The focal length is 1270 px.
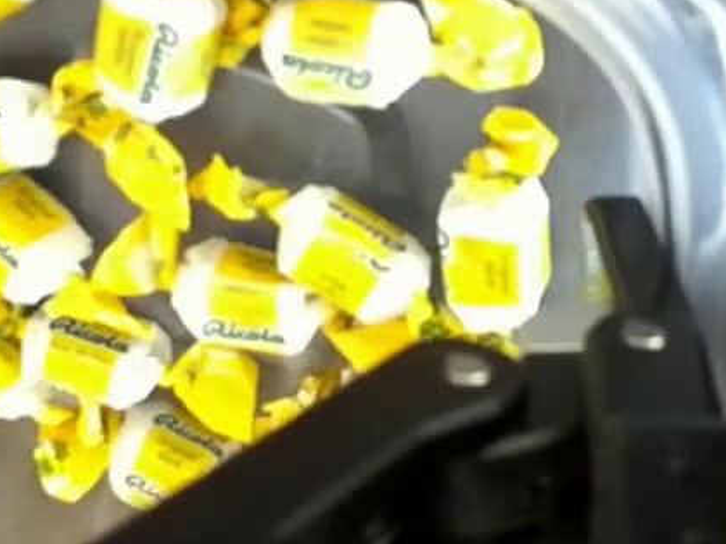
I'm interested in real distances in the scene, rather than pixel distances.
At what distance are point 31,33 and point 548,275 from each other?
0.315 ft

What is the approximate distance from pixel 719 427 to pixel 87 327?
153 millimetres

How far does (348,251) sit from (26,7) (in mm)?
67

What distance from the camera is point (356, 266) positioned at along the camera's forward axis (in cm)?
21.2

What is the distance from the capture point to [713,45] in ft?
0.484

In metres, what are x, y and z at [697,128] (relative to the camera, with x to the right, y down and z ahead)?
(0.040, -0.017, 0.148)

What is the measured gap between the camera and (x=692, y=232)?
15.0cm

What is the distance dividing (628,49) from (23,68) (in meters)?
0.116

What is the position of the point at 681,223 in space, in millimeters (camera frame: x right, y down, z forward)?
(39, -6, 151)

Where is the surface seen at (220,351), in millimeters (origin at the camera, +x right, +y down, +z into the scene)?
(-25, 14, 231)

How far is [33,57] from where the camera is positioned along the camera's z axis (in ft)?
0.718

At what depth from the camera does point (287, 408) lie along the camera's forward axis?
0.232m

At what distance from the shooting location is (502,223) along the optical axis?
198 mm

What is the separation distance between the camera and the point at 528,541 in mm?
126

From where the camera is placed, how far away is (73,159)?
229mm

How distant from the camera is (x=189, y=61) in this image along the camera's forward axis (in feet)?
0.654
